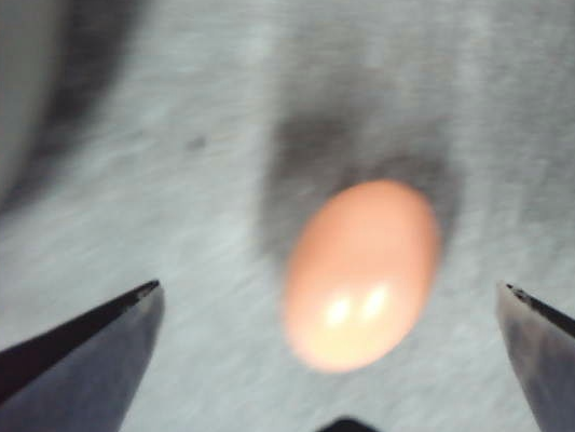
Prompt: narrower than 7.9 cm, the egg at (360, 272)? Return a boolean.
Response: true

